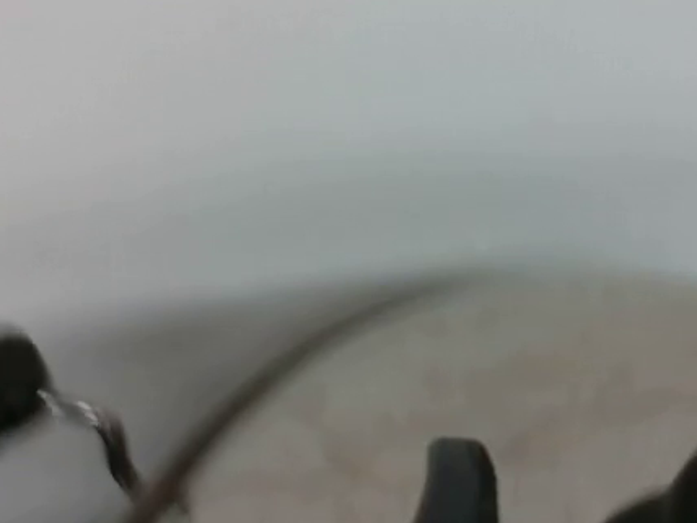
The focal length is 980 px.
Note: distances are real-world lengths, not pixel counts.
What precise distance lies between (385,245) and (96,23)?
3.71 inches

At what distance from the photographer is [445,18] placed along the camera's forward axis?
0.756ft

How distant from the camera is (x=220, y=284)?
271mm

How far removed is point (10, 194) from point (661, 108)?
0.541ft

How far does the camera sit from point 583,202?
0.27 m

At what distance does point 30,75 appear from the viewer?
0.739 feet

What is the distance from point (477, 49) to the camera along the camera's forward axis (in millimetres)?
237

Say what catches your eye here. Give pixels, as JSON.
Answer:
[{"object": "lid", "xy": [504, 367]}]

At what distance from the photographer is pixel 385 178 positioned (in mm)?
254

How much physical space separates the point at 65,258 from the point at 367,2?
0.337ft

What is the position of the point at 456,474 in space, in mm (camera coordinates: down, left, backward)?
(22, -11, -102)

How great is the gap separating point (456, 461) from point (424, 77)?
148 mm

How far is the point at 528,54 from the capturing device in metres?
0.24

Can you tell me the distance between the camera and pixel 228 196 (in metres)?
0.25

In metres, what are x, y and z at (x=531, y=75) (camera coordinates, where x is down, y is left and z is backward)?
(-0.046, -0.045, -0.243)
